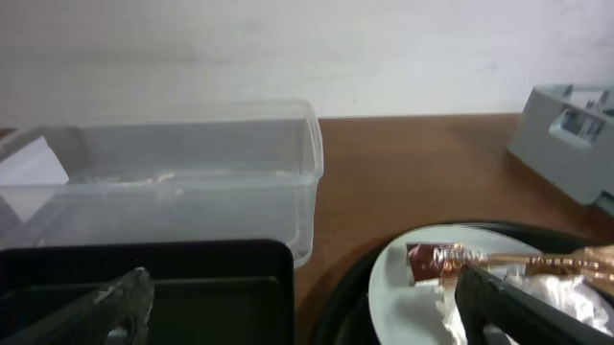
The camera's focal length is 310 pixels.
(1) How far into the scene is the brown wrapper at pixel column 436, row 264, counting from the camera? Tell me briefly.
Solution: I'd say 26.0 cm.
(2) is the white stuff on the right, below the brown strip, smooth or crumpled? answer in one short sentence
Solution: it's crumpled.
(3) Please report the distance between the lens and the plate at pixel column 398, row 297. Tell me briefly.
Solution: The depth is 26.1 cm.
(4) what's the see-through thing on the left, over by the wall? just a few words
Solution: a clear plastic tub
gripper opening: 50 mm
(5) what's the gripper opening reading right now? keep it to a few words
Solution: 50 mm
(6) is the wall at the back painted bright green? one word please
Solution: no
(7) For this image, is the point at column 172, row 26 less than 40 cm away from the camera? Reply YES or NO.
Solution: NO
